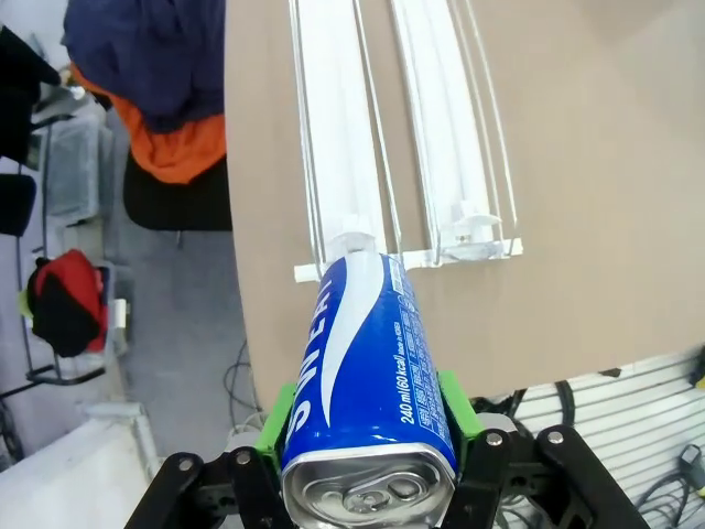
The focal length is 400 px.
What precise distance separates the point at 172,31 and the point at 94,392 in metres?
1.47

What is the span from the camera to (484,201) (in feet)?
1.34

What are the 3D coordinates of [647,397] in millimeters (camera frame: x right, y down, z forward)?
(514, 200, 565)

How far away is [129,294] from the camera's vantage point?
1375mm

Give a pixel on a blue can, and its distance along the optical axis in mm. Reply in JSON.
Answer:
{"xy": [366, 380], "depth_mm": 112}

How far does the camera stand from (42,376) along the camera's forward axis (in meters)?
1.25

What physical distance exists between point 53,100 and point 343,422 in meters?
2.00

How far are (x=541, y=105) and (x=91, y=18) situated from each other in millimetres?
854

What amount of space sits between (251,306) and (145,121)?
2.447 feet

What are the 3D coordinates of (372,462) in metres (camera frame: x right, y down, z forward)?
(0.003, 0.044, 0.092)

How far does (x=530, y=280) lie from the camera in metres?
0.42

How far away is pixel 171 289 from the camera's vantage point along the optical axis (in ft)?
4.48

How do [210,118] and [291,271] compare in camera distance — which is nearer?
[291,271]

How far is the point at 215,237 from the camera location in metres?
1.35

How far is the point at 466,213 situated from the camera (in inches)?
14.30

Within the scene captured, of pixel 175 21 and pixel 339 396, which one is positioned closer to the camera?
pixel 339 396

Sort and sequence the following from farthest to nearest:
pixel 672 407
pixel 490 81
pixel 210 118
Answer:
pixel 210 118 > pixel 672 407 > pixel 490 81

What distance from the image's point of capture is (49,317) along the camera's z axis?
1118 mm

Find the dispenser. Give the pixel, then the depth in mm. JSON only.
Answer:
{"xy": [446, 132], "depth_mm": 406}
